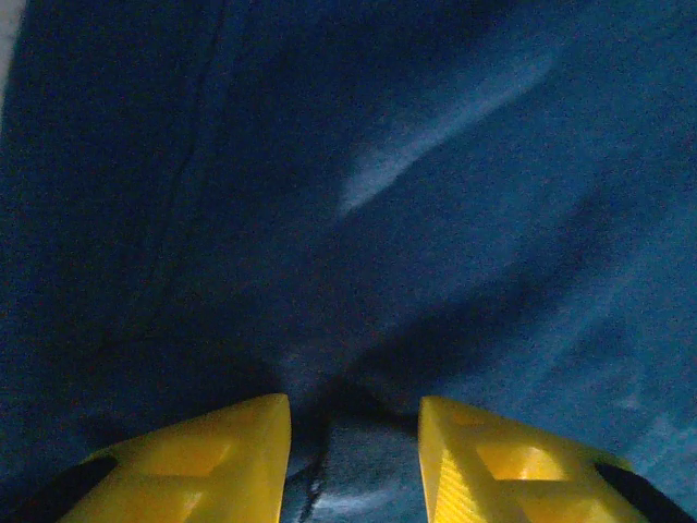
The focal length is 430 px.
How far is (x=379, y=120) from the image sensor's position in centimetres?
7.1

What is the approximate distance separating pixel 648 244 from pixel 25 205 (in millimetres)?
133

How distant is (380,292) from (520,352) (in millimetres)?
49

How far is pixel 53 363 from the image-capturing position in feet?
0.244

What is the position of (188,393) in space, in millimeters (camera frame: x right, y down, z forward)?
(-33, 27, 86)

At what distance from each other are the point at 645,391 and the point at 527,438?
103mm

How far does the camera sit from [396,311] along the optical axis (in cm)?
9.3

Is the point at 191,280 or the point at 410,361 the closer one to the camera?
the point at 191,280

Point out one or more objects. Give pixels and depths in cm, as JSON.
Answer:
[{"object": "navy t-shirt", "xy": [381, 196], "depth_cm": 7.8}]

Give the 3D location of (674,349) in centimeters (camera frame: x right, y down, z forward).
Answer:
(10.6, 2.9, 13.6)

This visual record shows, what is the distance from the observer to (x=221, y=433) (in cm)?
7.2

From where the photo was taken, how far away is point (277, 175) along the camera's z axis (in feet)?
0.230

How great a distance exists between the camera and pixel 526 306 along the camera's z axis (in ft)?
0.343

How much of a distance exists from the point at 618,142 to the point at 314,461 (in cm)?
10.1

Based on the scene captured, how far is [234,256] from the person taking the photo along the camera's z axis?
0.075 m

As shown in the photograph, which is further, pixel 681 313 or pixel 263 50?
pixel 681 313

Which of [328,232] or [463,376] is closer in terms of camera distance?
[328,232]

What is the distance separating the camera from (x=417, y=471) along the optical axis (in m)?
0.115
